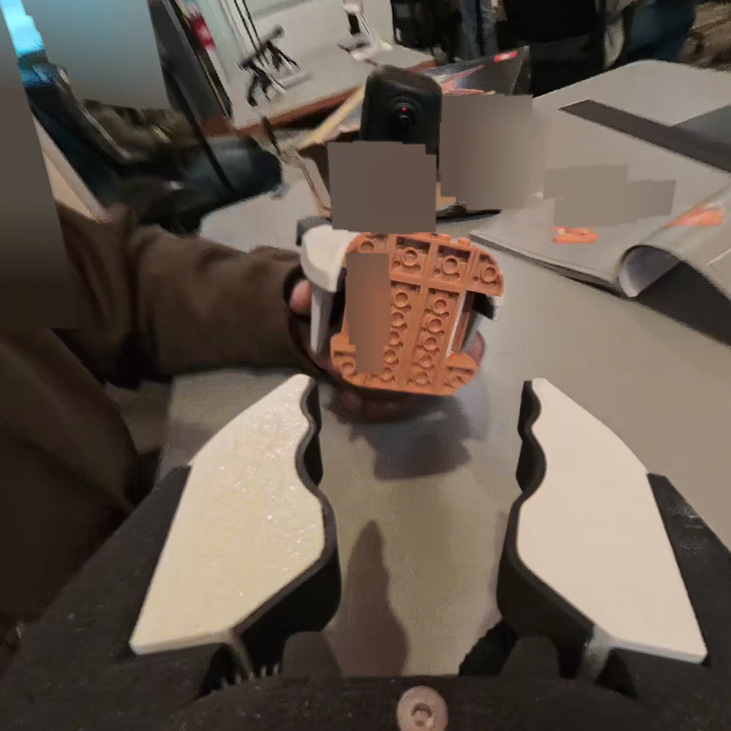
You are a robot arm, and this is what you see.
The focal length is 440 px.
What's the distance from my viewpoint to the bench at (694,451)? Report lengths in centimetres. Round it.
22 centimetres.

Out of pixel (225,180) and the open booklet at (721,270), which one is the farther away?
Pixel (225,180).

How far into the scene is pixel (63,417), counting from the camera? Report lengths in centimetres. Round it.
29 centimetres.

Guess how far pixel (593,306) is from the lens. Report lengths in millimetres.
331 millimetres.

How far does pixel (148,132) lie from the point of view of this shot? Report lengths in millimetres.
2287 millimetres.

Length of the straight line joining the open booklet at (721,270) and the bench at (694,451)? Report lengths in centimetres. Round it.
12 centimetres.

